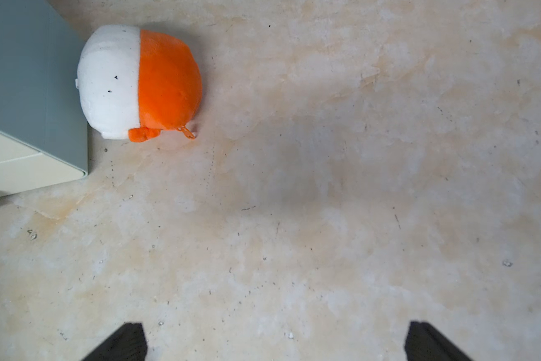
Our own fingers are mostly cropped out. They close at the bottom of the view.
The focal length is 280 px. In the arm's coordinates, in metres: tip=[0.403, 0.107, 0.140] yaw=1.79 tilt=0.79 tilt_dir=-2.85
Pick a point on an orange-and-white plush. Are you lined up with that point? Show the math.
Orange-and-white plush: pixel (140, 80)
Where the gripper would land if lowered straight down: (274, 308)
Offset right in the image ≈ -0.099 m
Offset up in the image ≈ 0.151 m
Image right, in the arm's axes = (cos(yaw), sin(yaw)) = (cos(1.79), sin(1.79)) = (-0.217, 0.976)
Image up, in the arm's axes = (-sin(yaw), cos(yaw)) = (-0.976, -0.217)
Move = offset right × image right + offset up × image up = -0.099 × (-0.217, 0.976) + 0.151 × (-0.976, -0.217) = (-0.126, -0.129) m
New position = tip + move = (0.403, 0.107) + (-0.126, -0.129) = (0.277, -0.022) m
Distance to move = √((-0.126)² + (-0.129)²) = 0.180 m
Lined up (within 0.02 m)? 0.180 ≥ 0.02, so no
